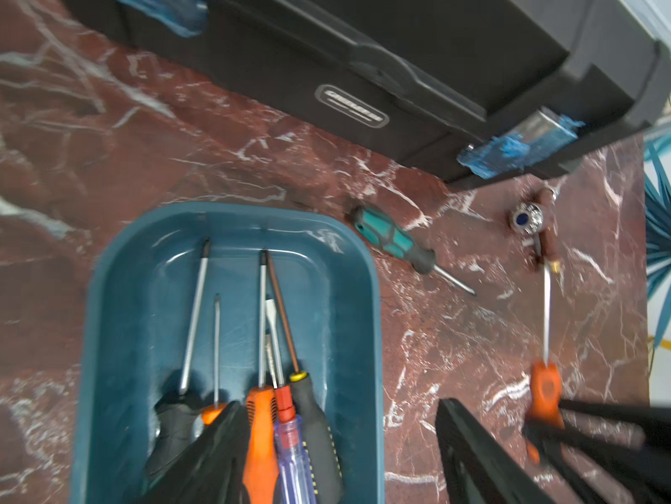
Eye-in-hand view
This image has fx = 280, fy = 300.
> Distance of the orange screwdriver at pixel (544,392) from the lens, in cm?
About 19.4 cm.
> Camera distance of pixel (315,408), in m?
About 0.223 m.
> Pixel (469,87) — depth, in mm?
About 181 mm.
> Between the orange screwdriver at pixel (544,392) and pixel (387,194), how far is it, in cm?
About 20.2 cm.
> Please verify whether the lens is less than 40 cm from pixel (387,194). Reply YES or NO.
YES.
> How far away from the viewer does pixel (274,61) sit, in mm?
About 189 mm.
